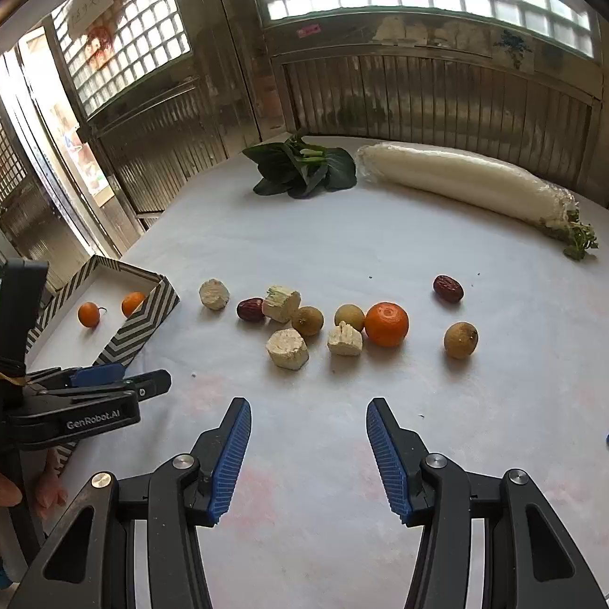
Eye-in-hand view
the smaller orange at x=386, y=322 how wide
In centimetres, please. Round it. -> 3 cm
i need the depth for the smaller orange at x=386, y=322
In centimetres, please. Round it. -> 20 cm
